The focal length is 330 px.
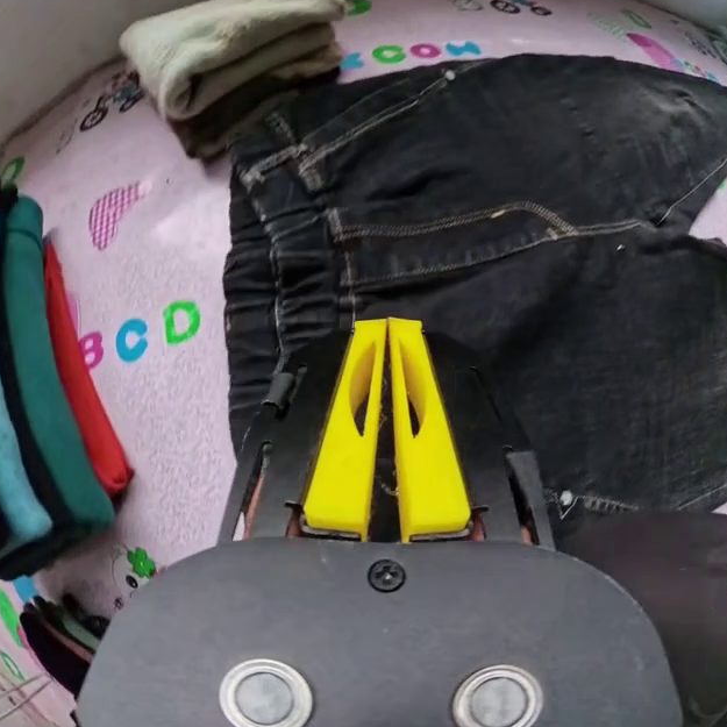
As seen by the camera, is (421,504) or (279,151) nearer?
(421,504)

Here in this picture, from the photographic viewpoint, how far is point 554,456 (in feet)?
0.746

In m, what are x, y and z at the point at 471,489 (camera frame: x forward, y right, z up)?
(0.069, 0.024, -0.029)

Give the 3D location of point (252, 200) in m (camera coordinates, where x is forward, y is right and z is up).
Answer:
(0.251, -0.097, 0.139)

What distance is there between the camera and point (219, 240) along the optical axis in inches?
11.20

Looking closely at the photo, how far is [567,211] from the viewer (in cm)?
24.7

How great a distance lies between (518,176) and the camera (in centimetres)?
25.6

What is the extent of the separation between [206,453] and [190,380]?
2.55 inches

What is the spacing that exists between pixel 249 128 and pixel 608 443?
1.425ft

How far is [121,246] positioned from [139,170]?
0.111 metres

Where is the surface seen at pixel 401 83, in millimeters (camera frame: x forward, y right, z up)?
(259, 38, 290)

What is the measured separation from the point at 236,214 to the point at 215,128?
113 millimetres

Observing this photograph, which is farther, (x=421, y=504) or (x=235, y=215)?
(x=235, y=215)

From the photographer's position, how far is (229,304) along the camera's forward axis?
0.866 feet

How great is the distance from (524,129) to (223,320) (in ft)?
1.185

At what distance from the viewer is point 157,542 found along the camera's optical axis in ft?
0.828

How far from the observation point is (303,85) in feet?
0.908

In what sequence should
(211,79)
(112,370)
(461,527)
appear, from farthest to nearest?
(112,370) → (211,79) → (461,527)

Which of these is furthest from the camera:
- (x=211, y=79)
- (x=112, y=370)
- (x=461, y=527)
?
(x=112, y=370)

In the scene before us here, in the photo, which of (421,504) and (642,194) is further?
(642,194)

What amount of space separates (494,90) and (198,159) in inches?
13.89

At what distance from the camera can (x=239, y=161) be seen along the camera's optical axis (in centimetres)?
25.0

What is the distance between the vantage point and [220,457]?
260 mm
